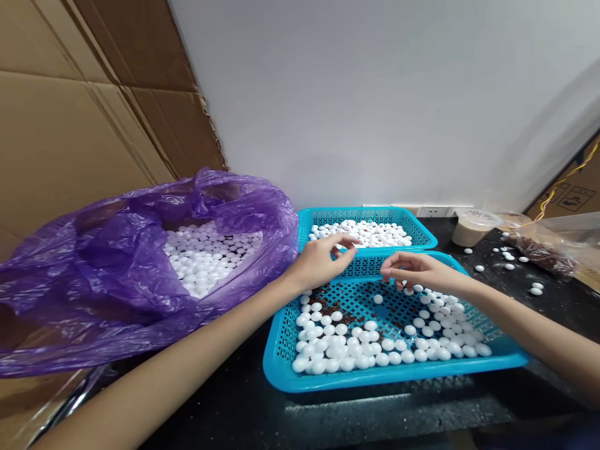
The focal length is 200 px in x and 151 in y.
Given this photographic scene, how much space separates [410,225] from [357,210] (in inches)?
5.69

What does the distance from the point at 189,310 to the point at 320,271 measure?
0.154 metres

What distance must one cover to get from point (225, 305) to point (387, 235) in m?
0.332

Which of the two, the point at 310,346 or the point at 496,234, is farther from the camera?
the point at 496,234

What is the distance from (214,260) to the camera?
0.419m

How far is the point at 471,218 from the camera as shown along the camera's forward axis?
34.9cm

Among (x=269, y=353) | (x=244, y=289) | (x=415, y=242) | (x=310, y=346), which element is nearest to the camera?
(x=269, y=353)

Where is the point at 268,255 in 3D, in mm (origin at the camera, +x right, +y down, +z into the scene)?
(-38, 52, 285)

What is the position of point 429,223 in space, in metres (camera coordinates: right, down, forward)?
(0.378, -0.006, 0.519)

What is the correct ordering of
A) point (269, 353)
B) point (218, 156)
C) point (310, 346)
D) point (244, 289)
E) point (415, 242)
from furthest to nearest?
point (218, 156)
point (415, 242)
point (244, 289)
point (310, 346)
point (269, 353)

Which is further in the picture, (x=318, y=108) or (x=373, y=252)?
(x=318, y=108)

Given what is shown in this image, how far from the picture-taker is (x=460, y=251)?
1.291ft

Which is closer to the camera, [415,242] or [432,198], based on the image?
[415,242]

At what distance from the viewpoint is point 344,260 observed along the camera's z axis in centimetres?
26.7

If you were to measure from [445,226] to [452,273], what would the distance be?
1.187ft

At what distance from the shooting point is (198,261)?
16.19 inches

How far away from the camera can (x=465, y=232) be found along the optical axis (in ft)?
1.259

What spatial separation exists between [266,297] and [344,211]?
344 millimetres

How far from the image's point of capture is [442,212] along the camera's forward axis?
20.70 inches

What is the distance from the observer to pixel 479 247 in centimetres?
39.3

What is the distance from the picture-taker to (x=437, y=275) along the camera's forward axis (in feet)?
0.731

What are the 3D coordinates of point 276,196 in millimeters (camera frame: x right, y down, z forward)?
(-35, -62, 351)

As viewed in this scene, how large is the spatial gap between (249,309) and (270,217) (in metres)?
0.193
